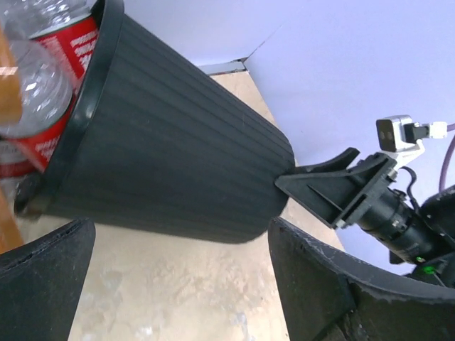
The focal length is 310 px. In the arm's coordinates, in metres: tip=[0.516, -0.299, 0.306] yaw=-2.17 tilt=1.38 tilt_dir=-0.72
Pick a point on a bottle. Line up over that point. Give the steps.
Bottle: at (47, 92)
Spot straight below the gripper: (61, 290)
Error right in the image ≈ -0.072 m
Error up in the image ≈ 0.094 m
Image right, in the arm's axes = (cos(yaw), sin(yaw)) = (cos(-2.17), sin(-2.17)) = (-0.564, -0.826)
Image up, in the arm's axes = (-sin(yaw), cos(yaw)) = (0.826, -0.564)
Move = error right * image right + error up * image up = -0.072 * (-0.564, -0.826) + 0.094 * (0.826, -0.564) = (0.118, 0.006) m
Target = tip + move = (0.516, -0.299) + (0.118, 0.006) = (0.634, -0.293) m
Length of the move = sqrt(0.118^2 + 0.006^2) = 0.118 m
Lined up before the move (within 0.02 m)? 0.118 >= 0.02, so no
